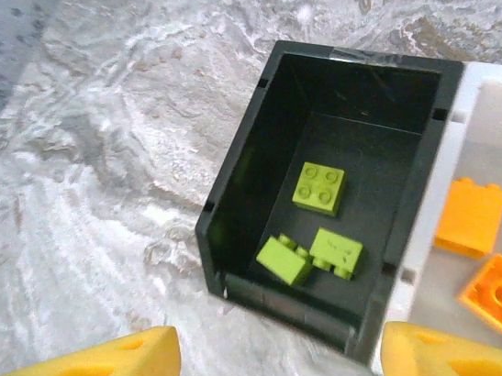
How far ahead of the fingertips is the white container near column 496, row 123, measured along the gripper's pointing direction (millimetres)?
Approx. 152 millimetres.
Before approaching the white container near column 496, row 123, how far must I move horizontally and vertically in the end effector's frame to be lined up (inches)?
It's 5.4 inches right and 0.9 inches up in the gripper's frame.
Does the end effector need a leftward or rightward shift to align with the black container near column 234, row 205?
Left, as far as I can tell.
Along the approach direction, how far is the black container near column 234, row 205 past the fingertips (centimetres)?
14.8 centimetres or so.
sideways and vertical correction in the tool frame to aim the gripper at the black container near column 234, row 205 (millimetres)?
Move 29 millimetres left and 31 millimetres down.
